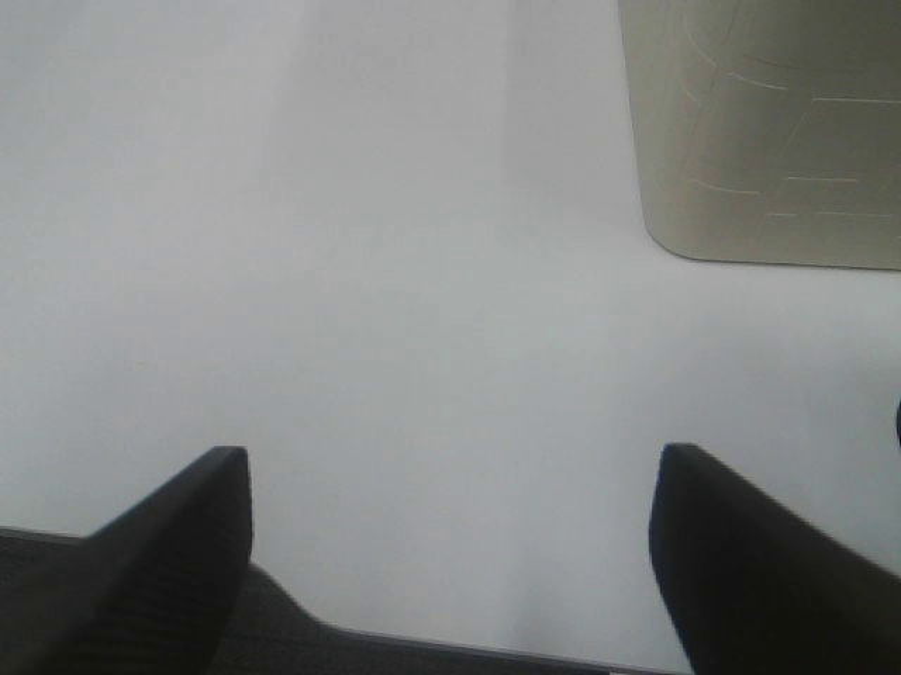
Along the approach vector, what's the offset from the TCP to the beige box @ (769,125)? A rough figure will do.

24 cm.

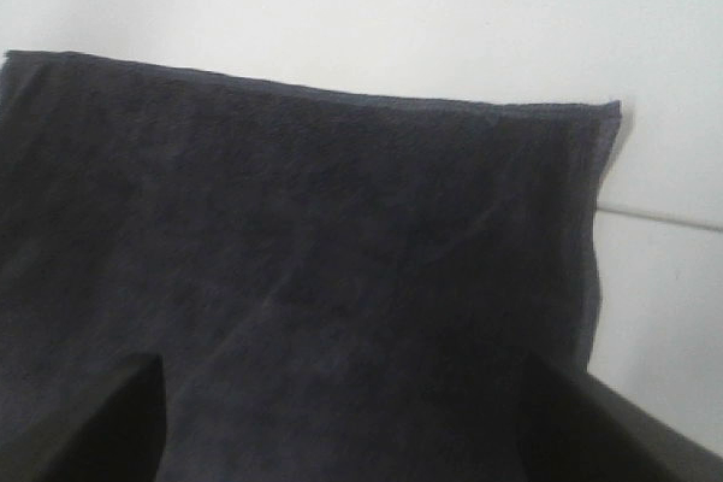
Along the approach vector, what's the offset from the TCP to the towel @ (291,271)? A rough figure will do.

12 cm.

